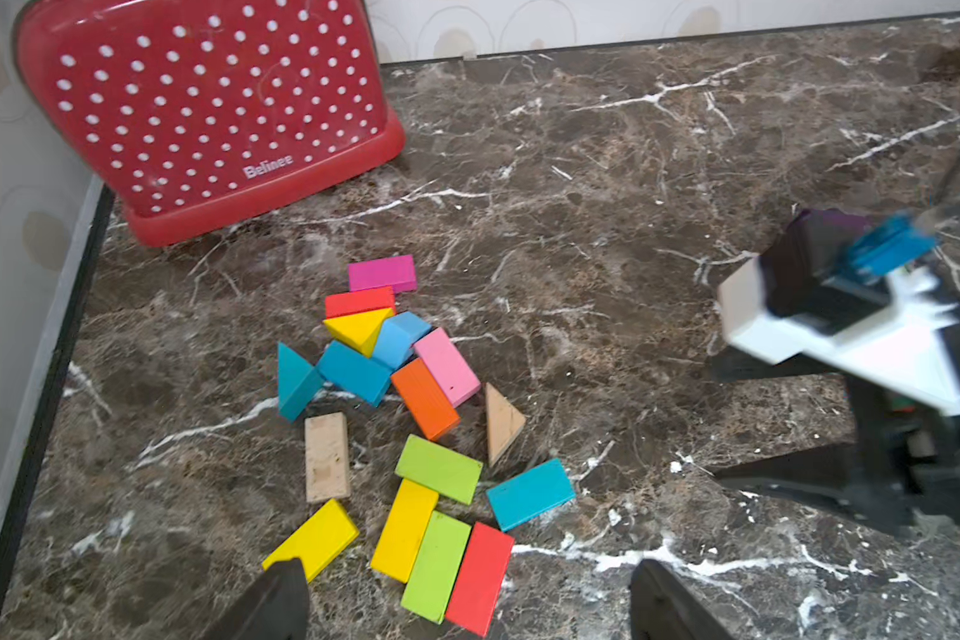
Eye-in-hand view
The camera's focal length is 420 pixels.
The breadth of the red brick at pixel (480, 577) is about 3.0 centimeters.
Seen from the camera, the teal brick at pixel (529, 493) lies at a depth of 30.9 centimeters.
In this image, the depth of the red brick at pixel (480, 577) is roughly 28.7 centimeters.
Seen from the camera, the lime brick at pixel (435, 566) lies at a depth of 29.1 centimeters.
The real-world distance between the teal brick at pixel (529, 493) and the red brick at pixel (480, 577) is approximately 6.3 centimeters.
